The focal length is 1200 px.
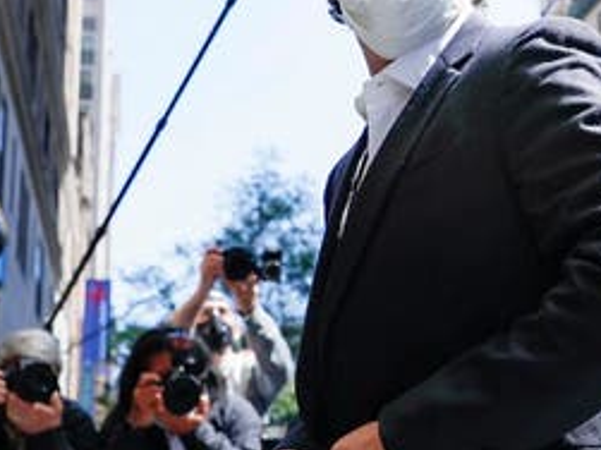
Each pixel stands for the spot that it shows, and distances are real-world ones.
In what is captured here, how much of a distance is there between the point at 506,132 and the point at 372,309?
0.31 meters

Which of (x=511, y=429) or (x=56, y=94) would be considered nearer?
(x=511, y=429)

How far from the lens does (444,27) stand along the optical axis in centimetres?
203

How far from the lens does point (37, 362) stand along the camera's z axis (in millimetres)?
5045

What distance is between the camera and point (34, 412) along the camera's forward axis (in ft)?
16.7

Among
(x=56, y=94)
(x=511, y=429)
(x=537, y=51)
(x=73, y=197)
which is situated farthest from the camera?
(x=73, y=197)

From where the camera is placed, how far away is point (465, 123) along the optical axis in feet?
5.50

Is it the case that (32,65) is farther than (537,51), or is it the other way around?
(32,65)

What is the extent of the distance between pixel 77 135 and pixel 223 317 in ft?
195

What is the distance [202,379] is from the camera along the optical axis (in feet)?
17.4

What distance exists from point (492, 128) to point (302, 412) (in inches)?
21.2

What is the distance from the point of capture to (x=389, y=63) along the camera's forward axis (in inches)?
80.5

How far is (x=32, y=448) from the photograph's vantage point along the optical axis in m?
5.16

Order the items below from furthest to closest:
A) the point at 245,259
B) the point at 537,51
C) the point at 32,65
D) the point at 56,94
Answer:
the point at 56,94, the point at 32,65, the point at 245,259, the point at 537,51

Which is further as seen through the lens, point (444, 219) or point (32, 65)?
point (32, 65)

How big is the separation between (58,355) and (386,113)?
412cm

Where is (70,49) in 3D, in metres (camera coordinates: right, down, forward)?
(-8.61, -6.70, 47.41)

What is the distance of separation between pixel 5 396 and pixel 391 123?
362cm

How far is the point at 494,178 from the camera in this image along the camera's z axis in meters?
1.62

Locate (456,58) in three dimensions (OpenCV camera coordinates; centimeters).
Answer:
(24, -25, 181)

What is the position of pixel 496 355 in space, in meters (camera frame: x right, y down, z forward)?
(0.24, 0.16, 1.45)

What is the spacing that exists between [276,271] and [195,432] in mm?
1481

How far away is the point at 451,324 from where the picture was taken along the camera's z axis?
162 cm
